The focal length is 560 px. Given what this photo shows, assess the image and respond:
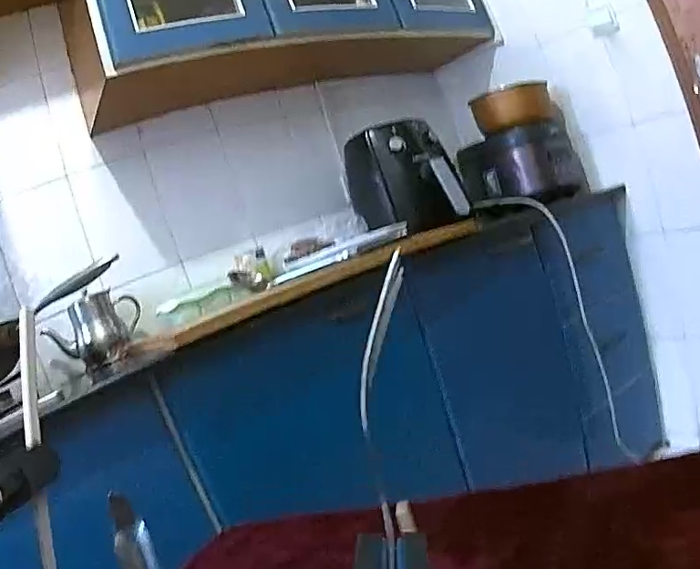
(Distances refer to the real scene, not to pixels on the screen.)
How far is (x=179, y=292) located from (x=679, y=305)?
1.287m

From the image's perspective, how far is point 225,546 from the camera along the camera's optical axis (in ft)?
1.681

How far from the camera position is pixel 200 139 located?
4.462 ft

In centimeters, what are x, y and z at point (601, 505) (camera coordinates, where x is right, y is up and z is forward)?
(19.1, -16.1, 36.8)

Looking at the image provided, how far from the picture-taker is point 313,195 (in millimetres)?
1500

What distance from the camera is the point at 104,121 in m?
1.170

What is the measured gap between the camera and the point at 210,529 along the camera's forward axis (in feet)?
2.474

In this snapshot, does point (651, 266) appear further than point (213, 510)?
Yes

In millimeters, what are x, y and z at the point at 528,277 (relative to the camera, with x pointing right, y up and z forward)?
(381, 23, 1167)

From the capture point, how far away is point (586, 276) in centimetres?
128.4

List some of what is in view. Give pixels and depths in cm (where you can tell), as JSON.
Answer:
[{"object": "thin metal utensil", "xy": [379, 340]}, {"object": "counter", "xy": [295, 293], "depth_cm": 83.1}, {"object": "dark red cloth", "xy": [657, 550], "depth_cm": 29.1}]

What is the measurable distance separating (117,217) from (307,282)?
0.639 meters

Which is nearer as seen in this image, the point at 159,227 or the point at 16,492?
the point at 16,492

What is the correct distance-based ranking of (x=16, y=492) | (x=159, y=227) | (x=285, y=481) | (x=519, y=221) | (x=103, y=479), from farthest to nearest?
(x=159, y=227) > (x=519, y=221) > (x=285, y=481) > (x=103, y=479) > (x=16, y=492)

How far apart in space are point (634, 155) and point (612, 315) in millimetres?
437

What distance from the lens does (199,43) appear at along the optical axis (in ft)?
3.455

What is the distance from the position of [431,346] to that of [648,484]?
0.646m

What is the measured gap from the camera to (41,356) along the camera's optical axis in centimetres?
107.6
